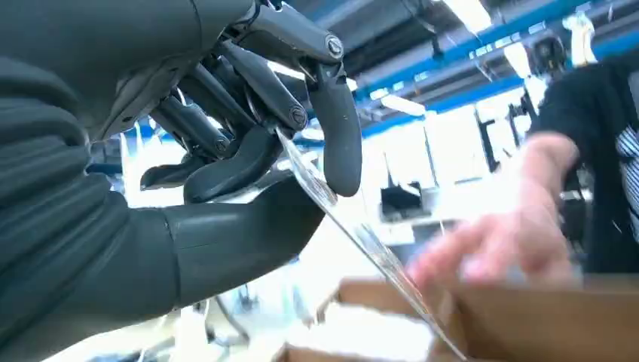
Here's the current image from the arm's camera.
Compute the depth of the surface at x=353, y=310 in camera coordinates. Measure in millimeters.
220 millimeters
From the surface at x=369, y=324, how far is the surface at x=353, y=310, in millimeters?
22 millimeters
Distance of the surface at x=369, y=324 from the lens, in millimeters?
199 millimeters
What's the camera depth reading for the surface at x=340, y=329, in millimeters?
198 millimeters
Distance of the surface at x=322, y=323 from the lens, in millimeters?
207 millimeters
